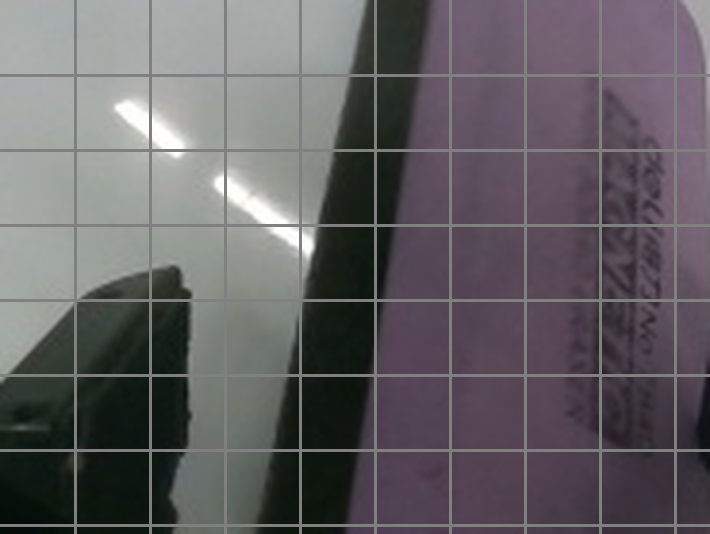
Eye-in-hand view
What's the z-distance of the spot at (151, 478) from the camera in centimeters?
8.0
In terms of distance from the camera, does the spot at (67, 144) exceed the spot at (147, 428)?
yes
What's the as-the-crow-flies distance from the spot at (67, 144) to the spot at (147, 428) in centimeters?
8.5
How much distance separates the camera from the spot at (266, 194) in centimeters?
14.6
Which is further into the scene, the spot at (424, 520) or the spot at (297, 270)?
spot at (297, 270)
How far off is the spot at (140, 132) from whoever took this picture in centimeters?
15.1
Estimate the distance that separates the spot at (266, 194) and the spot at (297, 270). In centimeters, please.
1.6
